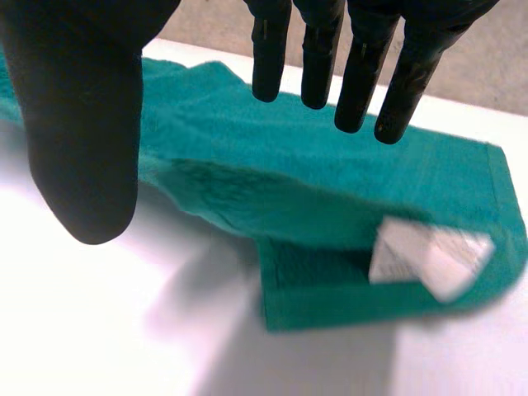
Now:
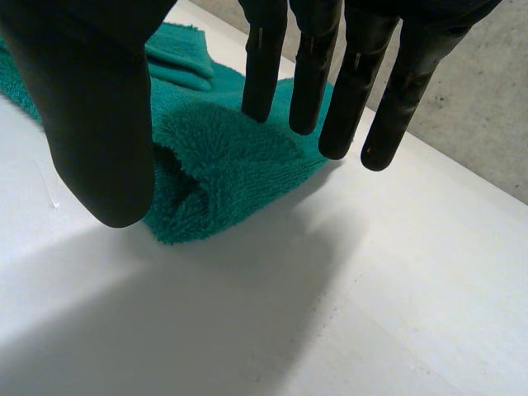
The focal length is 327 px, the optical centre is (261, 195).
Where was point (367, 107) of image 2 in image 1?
[334, 75]
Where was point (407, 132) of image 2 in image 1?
[379, 84]
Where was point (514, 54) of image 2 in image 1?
out of view
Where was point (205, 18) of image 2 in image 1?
[157, 47]
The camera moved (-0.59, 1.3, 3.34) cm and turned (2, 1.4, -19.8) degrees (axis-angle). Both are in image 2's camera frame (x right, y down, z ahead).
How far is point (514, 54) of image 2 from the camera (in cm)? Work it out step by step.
Same point in image 1: out of view, so can't triangulate
Depth by eye ≈ 50.9 cm
